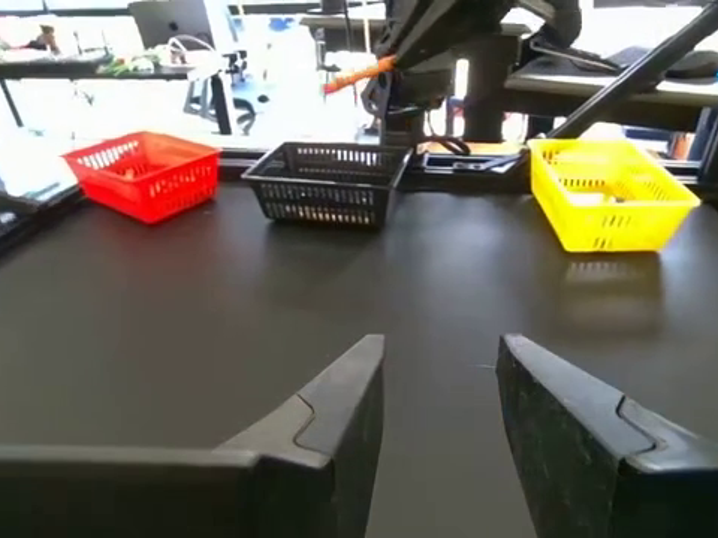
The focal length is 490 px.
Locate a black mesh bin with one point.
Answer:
(331, 181)

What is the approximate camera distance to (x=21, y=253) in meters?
0.478

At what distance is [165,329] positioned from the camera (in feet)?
1.217

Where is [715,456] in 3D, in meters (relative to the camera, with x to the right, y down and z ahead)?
(0.041, 0.022, 0.053)

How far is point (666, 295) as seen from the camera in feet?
1.235

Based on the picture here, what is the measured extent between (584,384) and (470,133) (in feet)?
2.954

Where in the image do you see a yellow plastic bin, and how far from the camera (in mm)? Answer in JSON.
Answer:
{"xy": [611, 190], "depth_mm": 523}

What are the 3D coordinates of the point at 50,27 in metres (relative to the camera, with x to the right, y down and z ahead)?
(-1.348, -1.057, 2.175)

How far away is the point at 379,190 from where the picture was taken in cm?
45.6

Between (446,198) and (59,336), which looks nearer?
(59,336)

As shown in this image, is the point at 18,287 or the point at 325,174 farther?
the point at 325,174

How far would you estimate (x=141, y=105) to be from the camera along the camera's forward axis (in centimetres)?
315.1

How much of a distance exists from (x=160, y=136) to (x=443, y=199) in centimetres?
36.0

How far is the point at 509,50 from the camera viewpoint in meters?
0.774

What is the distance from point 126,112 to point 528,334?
3.486m

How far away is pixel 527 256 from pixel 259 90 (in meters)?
2.201

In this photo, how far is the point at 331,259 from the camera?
447 millimetres

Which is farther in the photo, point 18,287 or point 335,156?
point 335,156

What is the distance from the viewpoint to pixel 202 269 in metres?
0.442
